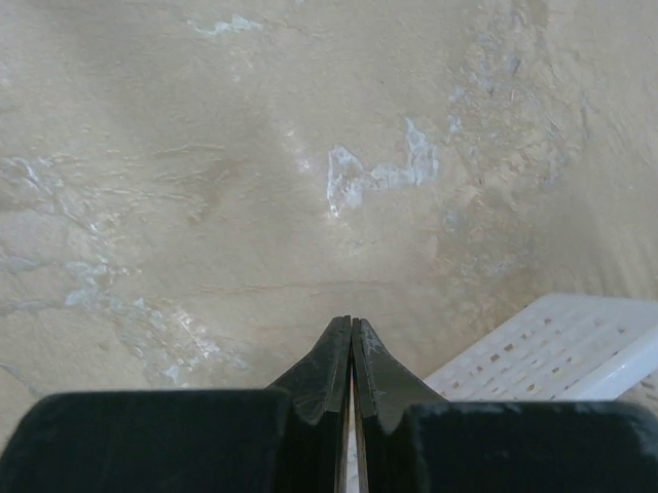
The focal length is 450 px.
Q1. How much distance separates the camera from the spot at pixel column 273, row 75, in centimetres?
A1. 19.7

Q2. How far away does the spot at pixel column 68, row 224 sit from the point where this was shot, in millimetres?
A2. 199

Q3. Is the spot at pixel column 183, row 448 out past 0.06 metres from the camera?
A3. no

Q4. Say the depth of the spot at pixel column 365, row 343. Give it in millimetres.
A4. 112

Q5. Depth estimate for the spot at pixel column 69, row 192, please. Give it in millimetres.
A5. 195

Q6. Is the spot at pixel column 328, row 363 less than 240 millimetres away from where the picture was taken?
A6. yes

